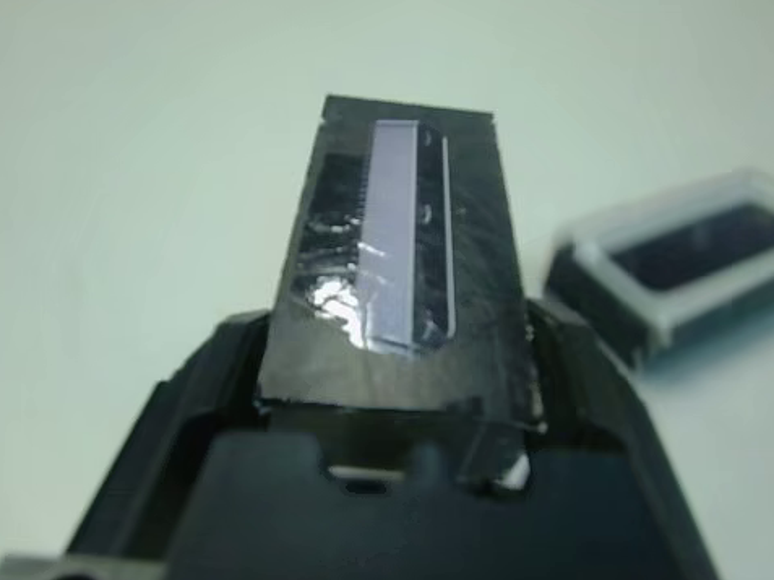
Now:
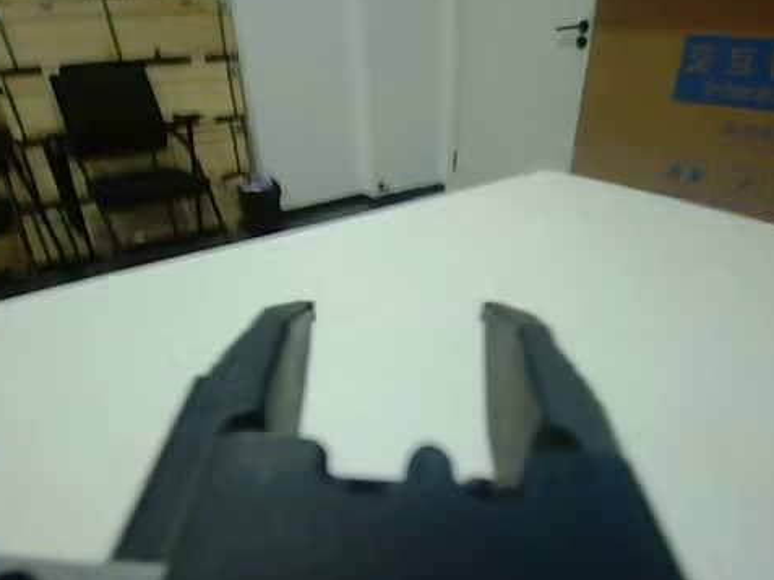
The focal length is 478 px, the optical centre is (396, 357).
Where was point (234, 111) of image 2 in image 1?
out of view
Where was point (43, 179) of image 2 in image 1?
out of view
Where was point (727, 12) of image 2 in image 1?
out of view
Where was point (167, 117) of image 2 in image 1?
out of view
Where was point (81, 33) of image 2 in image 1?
out of view
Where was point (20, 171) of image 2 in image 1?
out of view
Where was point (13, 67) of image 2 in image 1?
out of view
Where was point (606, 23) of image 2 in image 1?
out of view
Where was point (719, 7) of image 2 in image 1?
out of view
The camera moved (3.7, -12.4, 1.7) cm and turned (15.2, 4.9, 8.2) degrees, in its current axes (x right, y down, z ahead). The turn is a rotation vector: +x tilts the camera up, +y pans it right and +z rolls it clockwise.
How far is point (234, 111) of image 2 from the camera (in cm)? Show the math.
Match in image 1: out of view, so can't triangulate
Depth: about 285.5 cm
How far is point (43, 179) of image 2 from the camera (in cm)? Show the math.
Match in image 1: out of view, so can't triangulate
Depth: about 242.2 cm
